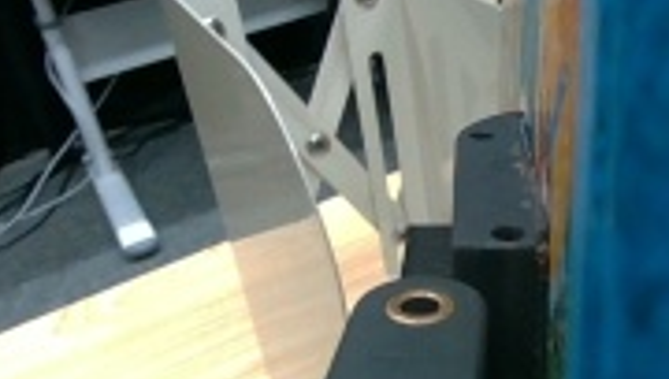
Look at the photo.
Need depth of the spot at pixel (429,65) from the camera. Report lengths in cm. Somewhere near 31 centimetres.
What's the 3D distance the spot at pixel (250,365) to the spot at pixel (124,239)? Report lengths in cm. Just about 147 centimetres.
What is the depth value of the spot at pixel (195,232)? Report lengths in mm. Its depth is about 1853 millimetres.
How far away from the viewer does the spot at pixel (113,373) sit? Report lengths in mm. I'd estimate 384 millimetres.
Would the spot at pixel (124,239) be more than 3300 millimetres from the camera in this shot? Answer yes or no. No.
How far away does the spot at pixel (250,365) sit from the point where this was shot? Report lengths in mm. Roughly 369 millimetres from the viewpoint.
